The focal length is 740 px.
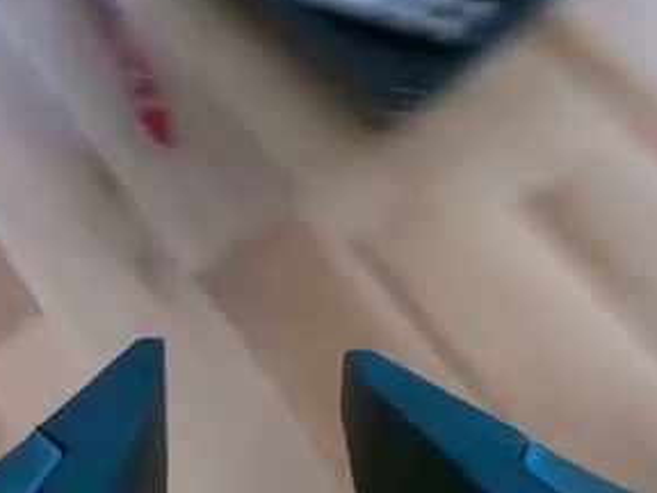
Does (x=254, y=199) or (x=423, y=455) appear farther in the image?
(x=254, y=199)

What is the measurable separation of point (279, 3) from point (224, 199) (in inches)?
2.48

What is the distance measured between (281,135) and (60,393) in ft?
0.354

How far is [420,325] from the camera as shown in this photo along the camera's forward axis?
225 mm

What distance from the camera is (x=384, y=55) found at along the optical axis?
0.247 m

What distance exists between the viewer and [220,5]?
259 millimetres

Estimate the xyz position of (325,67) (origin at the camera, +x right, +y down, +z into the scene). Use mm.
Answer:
(-2, -59, 248)

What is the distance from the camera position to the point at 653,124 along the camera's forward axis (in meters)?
0.246

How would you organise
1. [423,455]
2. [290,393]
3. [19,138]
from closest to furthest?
[423,455] < [290,393] < [19,138]

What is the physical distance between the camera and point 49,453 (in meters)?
0.067

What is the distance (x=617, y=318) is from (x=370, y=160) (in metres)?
0.085

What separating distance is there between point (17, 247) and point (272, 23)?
116 mm

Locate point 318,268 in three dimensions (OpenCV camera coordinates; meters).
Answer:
(-0.004, 0.007, 0.230)

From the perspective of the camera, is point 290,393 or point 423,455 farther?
point 290,393

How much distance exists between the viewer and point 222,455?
212 mm

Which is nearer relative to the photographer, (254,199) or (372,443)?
(372,443)

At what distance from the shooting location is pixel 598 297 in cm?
22.9

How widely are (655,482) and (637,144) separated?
99 mm

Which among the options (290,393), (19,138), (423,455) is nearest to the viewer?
(423,455)

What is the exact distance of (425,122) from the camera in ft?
0.805

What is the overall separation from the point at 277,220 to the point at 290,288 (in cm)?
2.3

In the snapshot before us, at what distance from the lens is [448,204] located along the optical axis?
0.777 ft

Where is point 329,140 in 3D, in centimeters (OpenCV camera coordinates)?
(-0.1, -3.4, 24.3)
